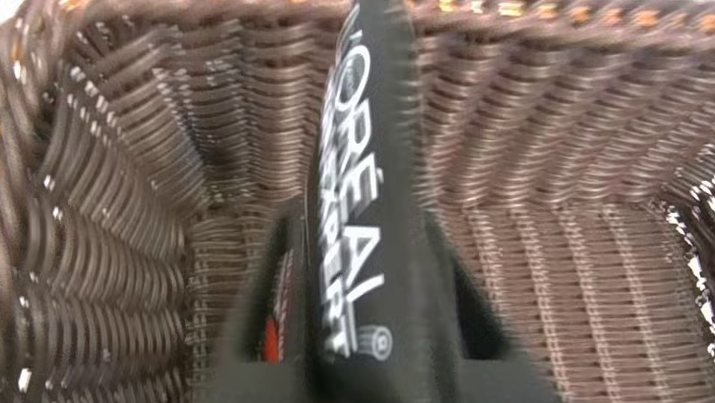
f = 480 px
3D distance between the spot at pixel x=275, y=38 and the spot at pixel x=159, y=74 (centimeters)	3.5
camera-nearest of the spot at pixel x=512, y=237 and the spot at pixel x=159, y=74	spot at pixel x=159, y=74
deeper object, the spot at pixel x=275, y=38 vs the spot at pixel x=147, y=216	spot at pixel x=147, y=216
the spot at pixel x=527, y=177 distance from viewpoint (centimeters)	22.1
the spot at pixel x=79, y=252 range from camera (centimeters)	11.7
